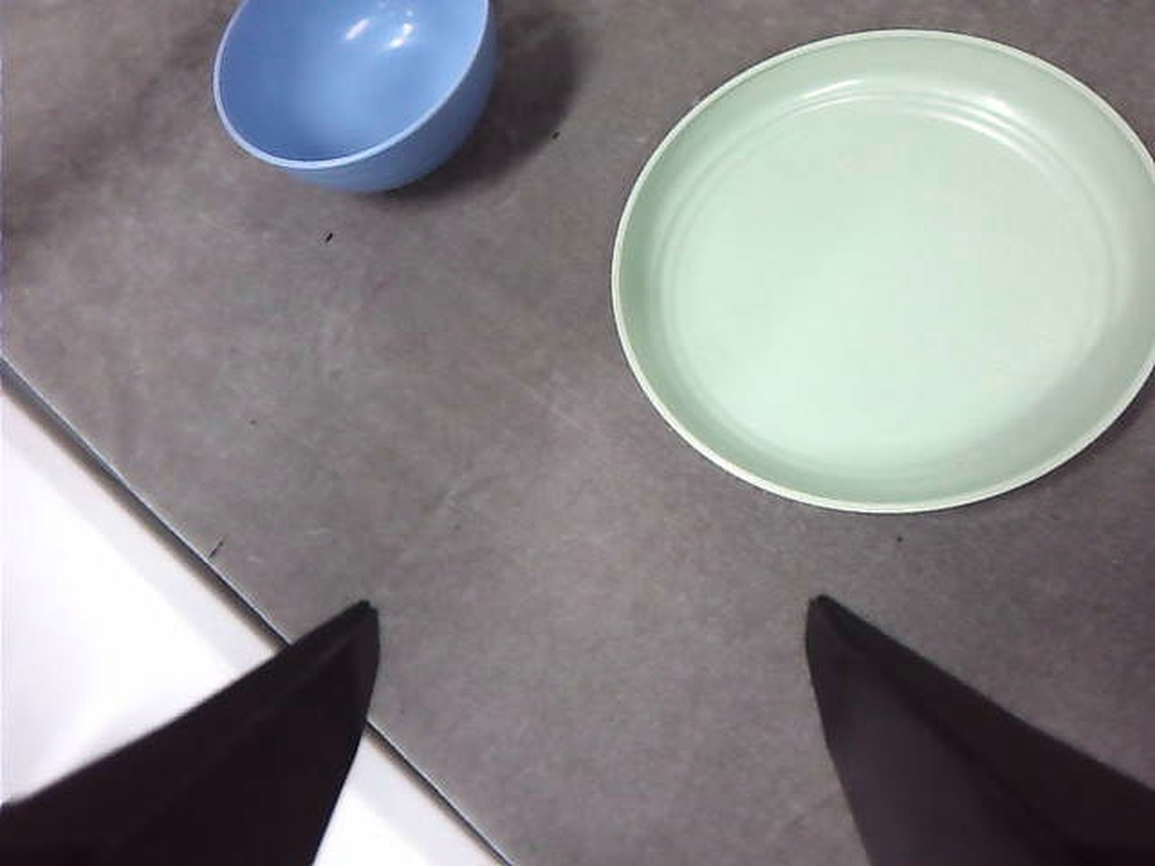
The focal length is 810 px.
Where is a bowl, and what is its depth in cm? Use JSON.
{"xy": [358, 85], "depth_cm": 42.5}
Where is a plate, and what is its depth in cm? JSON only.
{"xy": [888, 267], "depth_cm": 32.8}
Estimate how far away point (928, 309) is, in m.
0.32
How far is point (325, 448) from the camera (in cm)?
36.7
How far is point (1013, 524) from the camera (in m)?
0.29
